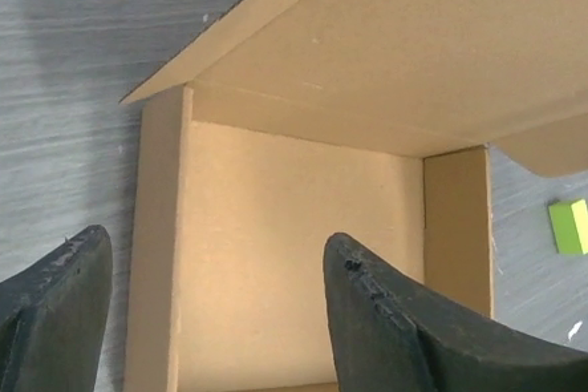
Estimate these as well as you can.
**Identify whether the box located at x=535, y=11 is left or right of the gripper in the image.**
Right

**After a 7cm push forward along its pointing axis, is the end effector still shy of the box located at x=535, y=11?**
Yes

